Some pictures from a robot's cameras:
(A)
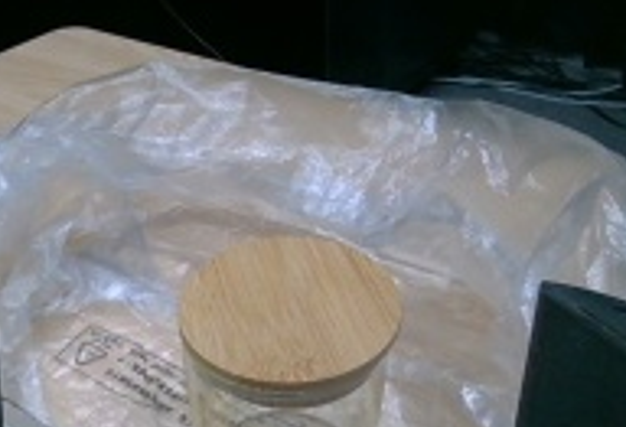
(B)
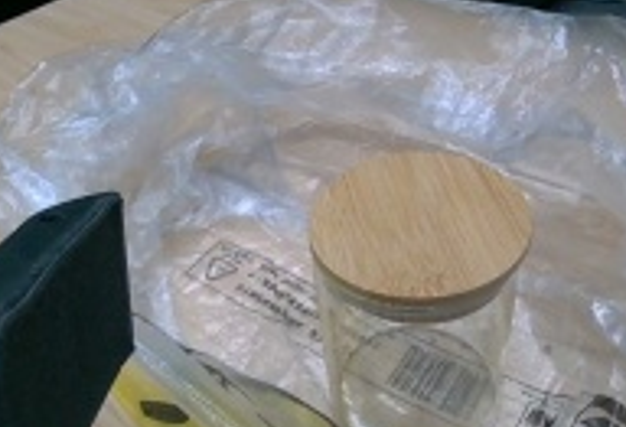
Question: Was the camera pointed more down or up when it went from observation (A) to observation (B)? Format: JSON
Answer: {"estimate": "down"}

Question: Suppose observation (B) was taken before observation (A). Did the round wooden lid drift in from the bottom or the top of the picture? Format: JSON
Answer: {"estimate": "the top"}

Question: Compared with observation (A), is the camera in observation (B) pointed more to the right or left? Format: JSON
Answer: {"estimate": "left"}

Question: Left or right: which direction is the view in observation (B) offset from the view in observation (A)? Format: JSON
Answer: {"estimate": "left"}

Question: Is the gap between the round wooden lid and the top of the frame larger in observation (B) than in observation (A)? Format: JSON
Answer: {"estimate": "no"}

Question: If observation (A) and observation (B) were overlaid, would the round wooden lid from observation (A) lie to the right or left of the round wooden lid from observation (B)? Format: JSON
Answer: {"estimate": "left"}

